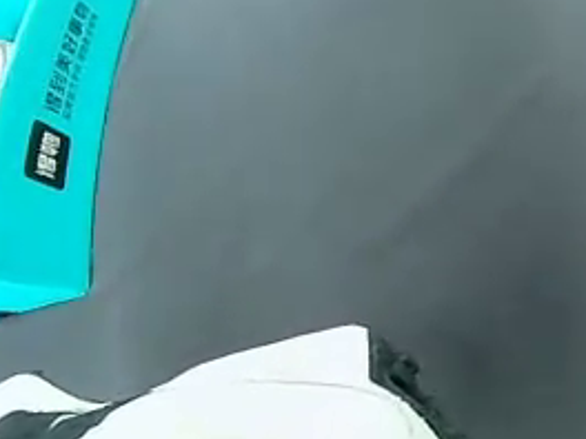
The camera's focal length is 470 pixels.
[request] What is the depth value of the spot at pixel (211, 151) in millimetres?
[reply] Seen from the camera, the spot at pixel (211, 151) lies at a depth of 438mm.
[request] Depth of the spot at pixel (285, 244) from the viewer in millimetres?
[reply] The range from the camera to the spot at pixel (285, 244) is 385mm.
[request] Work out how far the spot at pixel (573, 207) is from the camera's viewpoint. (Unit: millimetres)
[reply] The spot at pixel (573, 207) appears at a camera distance of 311mm.
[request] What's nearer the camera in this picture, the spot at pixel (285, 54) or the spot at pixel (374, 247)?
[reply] For the spot at pixel (285, 54) versus the spot at pixel (374, 247), closer to the camera is the spot at pixel (374, 247).
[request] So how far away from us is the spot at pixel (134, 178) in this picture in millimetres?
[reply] The estimated depth of the spot at pixel (134, 178) from the camera is 467mm.
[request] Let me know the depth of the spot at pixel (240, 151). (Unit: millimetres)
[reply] From where the picture was taken, the spot at pixel (240, 151) is about 425mm away.
